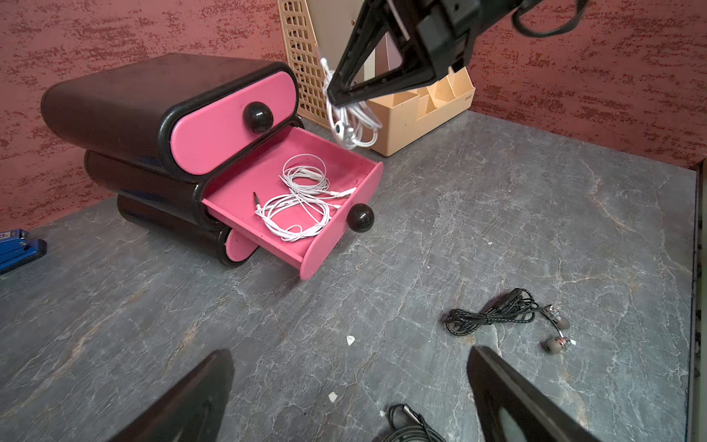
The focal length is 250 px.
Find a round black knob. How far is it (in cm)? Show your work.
Position in the image: (256, 114)
Endpoints: (247, 126), (268, 108)
Span in pixels = √((268 - 247)² + (126 - 108)²) = 28 px
True span ≈ 2.8 cm
Depth = focal length · true span / span in pixels = 250 · 2.8 / 28 = 25.0 cm
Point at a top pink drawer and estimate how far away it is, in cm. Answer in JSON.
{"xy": [212, 134], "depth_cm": 23.4}
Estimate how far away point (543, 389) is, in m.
0.215
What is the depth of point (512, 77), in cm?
59.4
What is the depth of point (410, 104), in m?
0.456
